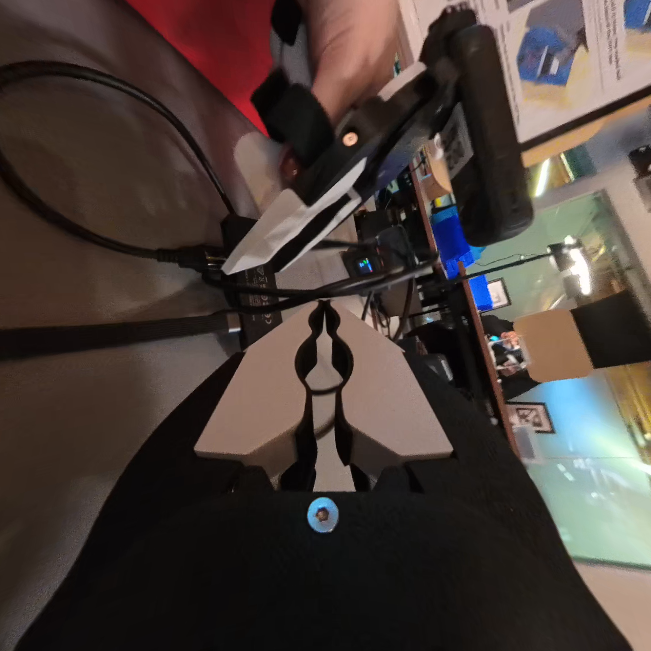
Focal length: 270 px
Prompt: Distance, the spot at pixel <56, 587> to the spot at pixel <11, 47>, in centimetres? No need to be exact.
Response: approx. 23 centimetres

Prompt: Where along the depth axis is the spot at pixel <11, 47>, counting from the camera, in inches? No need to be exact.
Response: approx. 5 inches

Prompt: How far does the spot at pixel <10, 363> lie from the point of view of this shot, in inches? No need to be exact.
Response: approx. 4 inches

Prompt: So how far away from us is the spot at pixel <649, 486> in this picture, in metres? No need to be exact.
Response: approx. 2.58 metres

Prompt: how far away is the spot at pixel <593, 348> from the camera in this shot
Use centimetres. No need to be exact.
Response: approx. 122 centimetres

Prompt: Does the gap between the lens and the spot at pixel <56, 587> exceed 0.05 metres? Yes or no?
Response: yes

